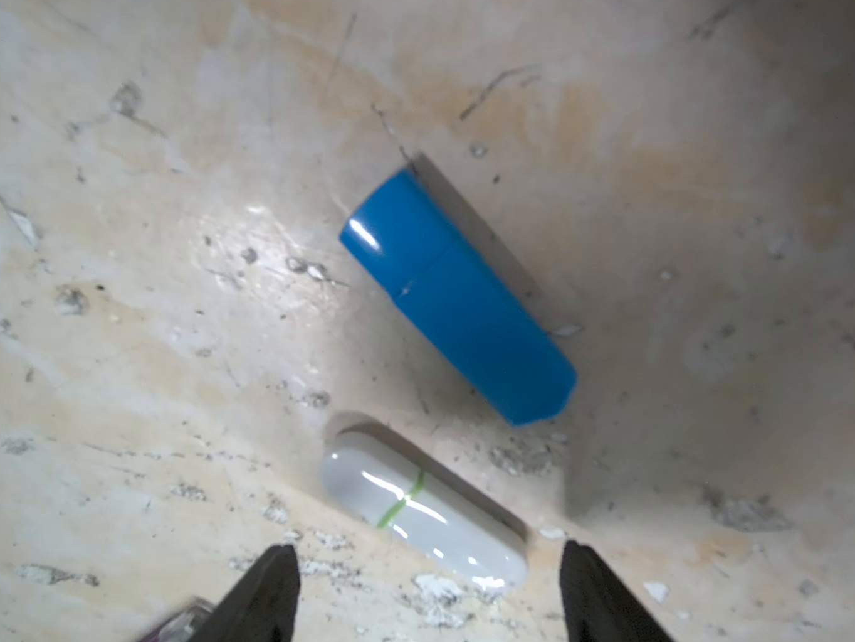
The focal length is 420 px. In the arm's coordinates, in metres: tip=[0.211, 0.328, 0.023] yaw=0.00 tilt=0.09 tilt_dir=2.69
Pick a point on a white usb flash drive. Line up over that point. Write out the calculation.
White usb flash drive: at (421, 505)
Where the gripper would land: (414, 541)
Error right in the picture ≈ 0.002 m
Error up in the picture ≈ 0.012 m
Picture right, in the arm's axes = (cos(yaw), sin(yaw)) = (cos(0.00), sin(0.00)) = (1.000, 0.000)
Picture up, in the arm's axes = (-sin(yaw), cos(yaw)) = (0.000, 1.000)
Move = error right · picture right + error up · picture up = 0.002 · (1.000, 0.000) + 0.012 · (0.000, 1.000) = (0.002, 0.012) m
New position = tip + move = (0.211, 0.328) + (0.002, 0.012) = (0.213, 0.340) m
Distance to move = √(0.002² + 0.012²) = 0.012 m
Lined up before the move (within 0.02 m)? 0.012 < 0.02, so yes
